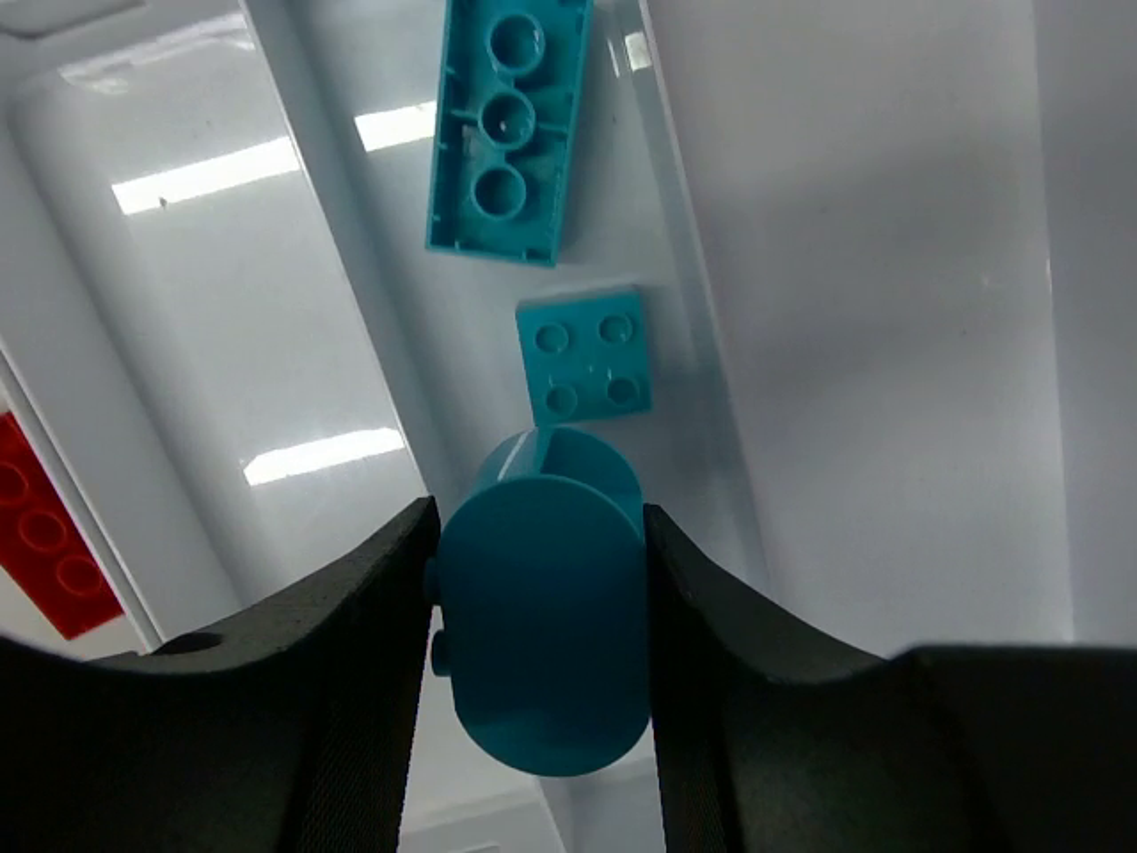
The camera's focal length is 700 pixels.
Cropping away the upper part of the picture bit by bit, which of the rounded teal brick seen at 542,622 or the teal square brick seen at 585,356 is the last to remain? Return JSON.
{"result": "the rounded teal brick"}
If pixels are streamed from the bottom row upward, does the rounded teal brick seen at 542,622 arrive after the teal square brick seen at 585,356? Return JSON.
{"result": "no"}
